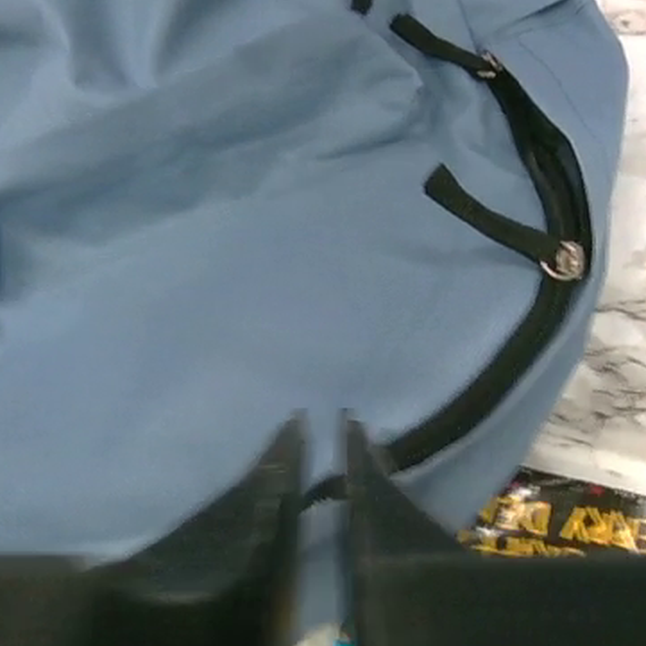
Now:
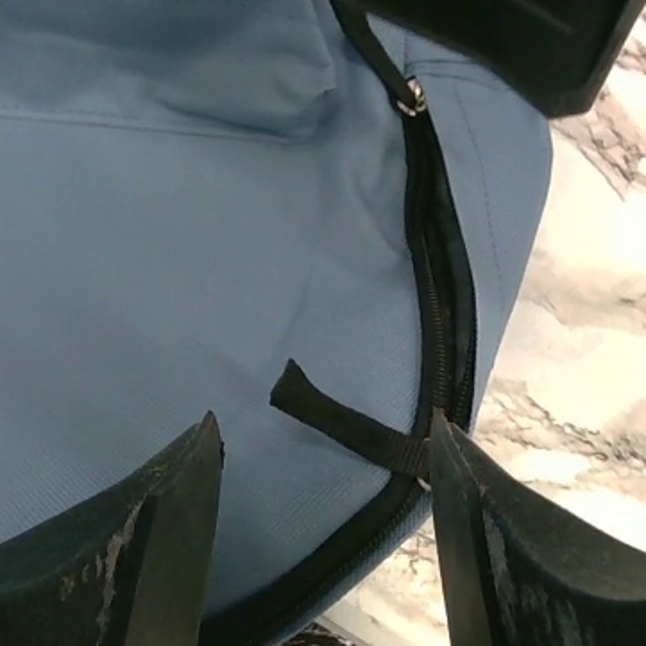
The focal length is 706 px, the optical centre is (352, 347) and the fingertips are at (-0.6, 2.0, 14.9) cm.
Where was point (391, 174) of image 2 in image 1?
[493, 125]
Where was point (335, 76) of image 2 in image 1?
[421, 77]
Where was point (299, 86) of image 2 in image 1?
[398, 97]
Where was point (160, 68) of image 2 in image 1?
[306, 135]
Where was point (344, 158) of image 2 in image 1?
[454, 132]
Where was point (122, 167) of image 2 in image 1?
[305, 209]
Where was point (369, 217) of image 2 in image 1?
[487, 161]
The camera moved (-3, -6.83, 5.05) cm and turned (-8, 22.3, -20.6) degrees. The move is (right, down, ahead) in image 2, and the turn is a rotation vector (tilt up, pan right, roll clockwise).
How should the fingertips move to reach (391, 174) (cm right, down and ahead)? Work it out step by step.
In image 1: (493, 125)
Lens distortion: small
Without the rotation = (493, 125) rotated by (8, -22.3, 20.6) degrees = (310, 36)
Shift in y = 36 − 174 = -138 px
Pixels from centre = 36 − 347 = -311 px
Depth = (focal length × move down − pixels from centre × move ahead) ÷ shift = (706 × (-6.83) − (-311) × 5.05) ÷ (-138) = (-4821.98 − (-1570.55)) ÷ (-138) = -3251.43 ÷ (-138) = 23.6 cm
Right of the camera = (x − centre x) × depth ÷ focal length = (391 − 352) × 23.6 ÷ 706 = 1.3 cm
Down from the camera = (y − centre y) × depth ÷ focal length = (174 − 347) × 23.6 ÷ 706 = -5.8 cm
Offset = (right, down, depth) − fingertips = (1.3, -5.8, 23.6) − (-0.6, 2.0, 14.9) = (1.9, -7.8, 8.7) cm
Between the fingers? no
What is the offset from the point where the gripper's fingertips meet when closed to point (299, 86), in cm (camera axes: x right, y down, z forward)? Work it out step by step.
In image 1: (398, 97)
Lens distortion: small
Without the rotation = (398, 97) rotated by (8, -22.3, 20.6) degrees = (230, -44)
Shift in y = -44 − 86 = -130 px
Pixels from centre = -44 − 347 = -391 px
Depth = (focal length × move down − pixels from centre × move ahead) ÷ shift = (706 × (-6.83) − (-391) × 5.05) ÷ (-130) = (-4821.98 − (-1974.55)) ÷ (-130) = -2847.43 ÷ (-130) = 21.9 cm
Right of the camera = (x − centre x) × depth ÷ focal length = (299 − 352) × 21.9 ÷ 706 = -1.6 cm
Down from the camera = (y − centre y) × depth ÷ focal length = (86 − 347) × 21.9 ÷ 706 = -8.1 cm
Offset = (right, down, depth) − fingertips = (-1.6, -8.1, 21.9) − (-0.6, 2.0, 14.9) = (-1.0, -10.1, 7.0) cm
Between the fingers? no
